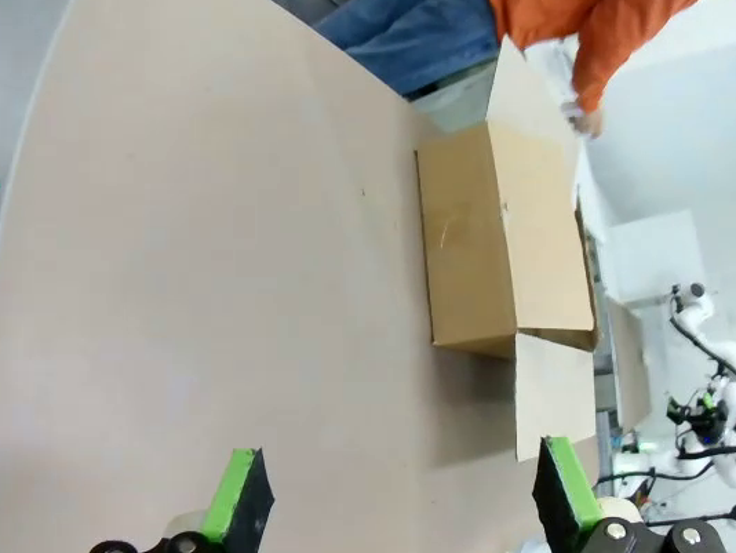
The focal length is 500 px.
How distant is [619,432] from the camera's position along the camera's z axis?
177.0cm

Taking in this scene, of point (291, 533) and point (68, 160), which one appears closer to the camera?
point (68, 160)

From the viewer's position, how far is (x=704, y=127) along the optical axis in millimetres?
2191

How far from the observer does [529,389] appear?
0.498m

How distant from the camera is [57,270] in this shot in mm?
246

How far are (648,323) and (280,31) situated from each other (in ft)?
9.911

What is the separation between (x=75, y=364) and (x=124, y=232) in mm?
89

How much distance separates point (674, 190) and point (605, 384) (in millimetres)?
1311

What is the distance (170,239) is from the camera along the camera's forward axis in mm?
313

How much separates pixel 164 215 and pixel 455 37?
0.907 meters

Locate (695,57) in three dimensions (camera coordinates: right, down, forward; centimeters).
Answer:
(148.0, -104.0, 178.9)

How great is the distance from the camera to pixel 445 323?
539 millimetres

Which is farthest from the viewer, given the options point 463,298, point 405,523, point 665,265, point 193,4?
point 665,265

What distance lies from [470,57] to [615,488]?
165.9 cm

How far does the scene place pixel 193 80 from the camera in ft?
1.160

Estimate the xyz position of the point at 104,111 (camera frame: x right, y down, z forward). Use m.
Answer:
(-0.173, -0.112, 0.287)

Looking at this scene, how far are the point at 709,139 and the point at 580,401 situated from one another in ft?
8.181

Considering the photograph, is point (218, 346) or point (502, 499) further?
point (502, 499)

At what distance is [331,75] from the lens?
1.661 feet

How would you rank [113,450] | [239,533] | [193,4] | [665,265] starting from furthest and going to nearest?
[665,265], [193,4], [113,450], [239,533]

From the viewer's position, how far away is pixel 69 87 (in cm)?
26.7

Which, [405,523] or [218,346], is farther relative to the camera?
[405,523]

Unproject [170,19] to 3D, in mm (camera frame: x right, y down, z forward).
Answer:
(-157, -207, 343)
